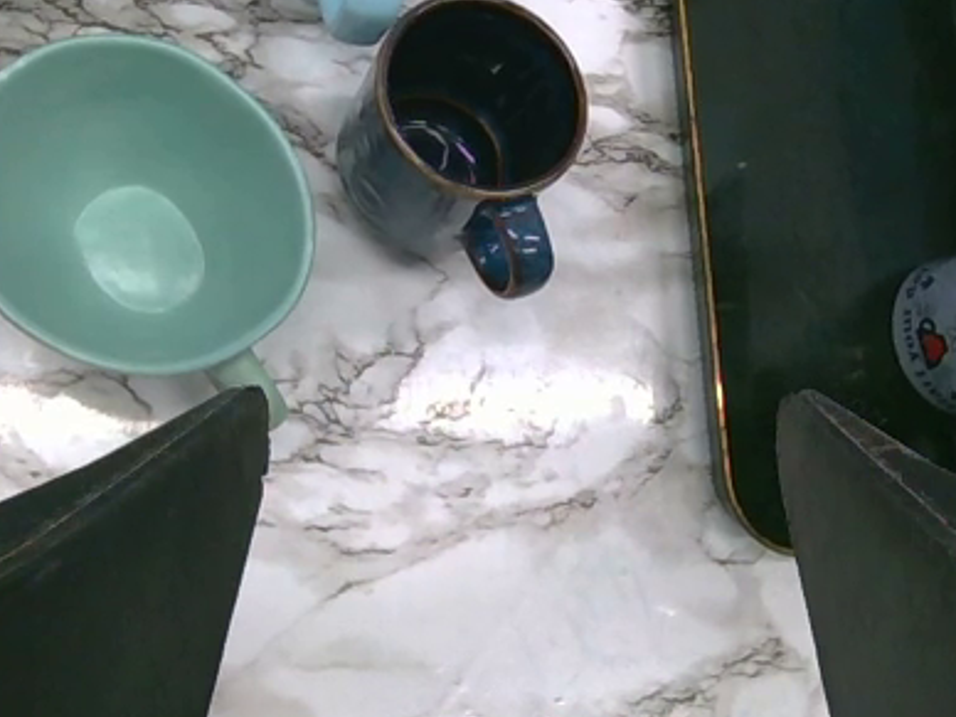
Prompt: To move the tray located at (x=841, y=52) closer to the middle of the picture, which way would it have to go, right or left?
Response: left

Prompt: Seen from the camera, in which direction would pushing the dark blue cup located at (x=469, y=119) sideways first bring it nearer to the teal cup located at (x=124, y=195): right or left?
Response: left

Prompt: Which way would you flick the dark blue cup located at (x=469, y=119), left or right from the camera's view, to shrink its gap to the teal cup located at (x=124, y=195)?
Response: left

